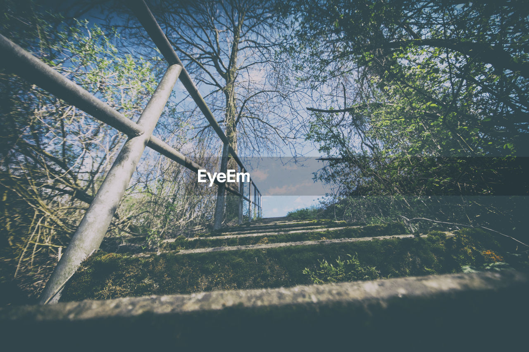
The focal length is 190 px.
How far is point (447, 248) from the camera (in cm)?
73.1
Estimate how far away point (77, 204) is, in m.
0.889
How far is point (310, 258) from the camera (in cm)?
70.1
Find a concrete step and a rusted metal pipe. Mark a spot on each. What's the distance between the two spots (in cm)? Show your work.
Concrete step: at (291, 244), depth ≈ 80.8 cm
Rusted metal pipe: at (110, 191), depth ≈ 59.8 cm
Difference across the image ≈ 64.3 cm
Depth difference = 80.8 - 59.8 = 21.0 cm
Total distance = √(difference across the image² + depth difference²) = √(64.3² + 21.0²) = 67.6 cm
